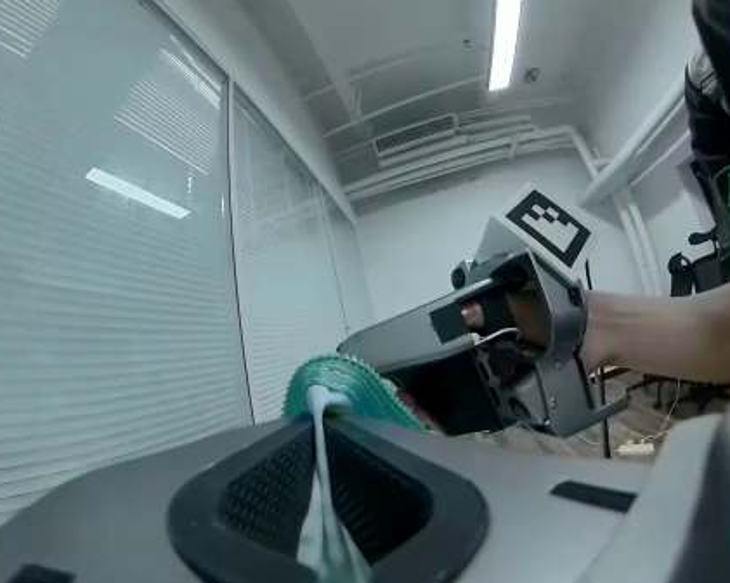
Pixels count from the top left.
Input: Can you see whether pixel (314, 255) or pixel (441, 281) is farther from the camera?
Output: Pixel (441, 281).
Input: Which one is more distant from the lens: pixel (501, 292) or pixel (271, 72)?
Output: Pixel (271, 72).
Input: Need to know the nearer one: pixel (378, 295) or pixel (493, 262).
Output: Pixel (493, 262).
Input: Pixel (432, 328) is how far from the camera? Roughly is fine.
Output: About 15 cm.
